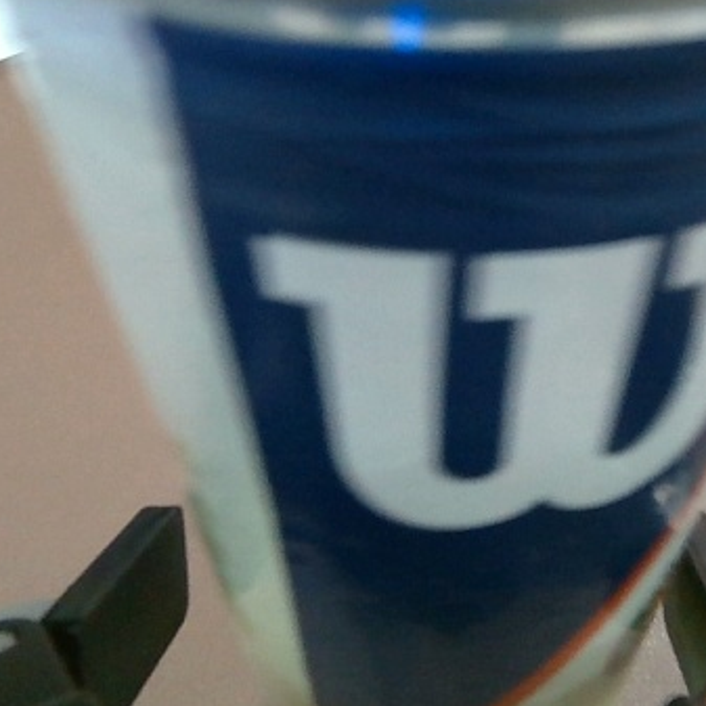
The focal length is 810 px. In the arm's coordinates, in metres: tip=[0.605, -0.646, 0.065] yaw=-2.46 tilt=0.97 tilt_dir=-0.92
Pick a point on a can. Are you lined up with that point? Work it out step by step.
Can: pixel (491, 283)
Where the gripper would land, going straight down: (424, 556)
Gap right in the image ≈ 0.010 m
Gap up in the image ≈ -0.010 m, ignoring height (the point only appears above the landing spot because of the viewpoint)
Image right, in the arm's axes = (cos(yaw), sin(yaw)) = (cos(-2.46), sin(-2.46)) = (-0.777, -0.630)
Image up, in the arm's axes = (-sin(yaw), cos(yaw)) = (0.630, -0.777)
Move = gap right · image right + gap up · image up = 0.010 · (-0.777, -0.630) + (-0.010) · (0.630, -0.777) = (-0.014, 0.001) m
New position = tip + move = (0.605, -0.646) + (-0.014, 0.001) = (0.591, -0.645) m
Length of the move = √((-0.014)² + 0.001²) = 0.014 m
Lined up (within 0.02 m)? 0.014 < 0.02, so yes
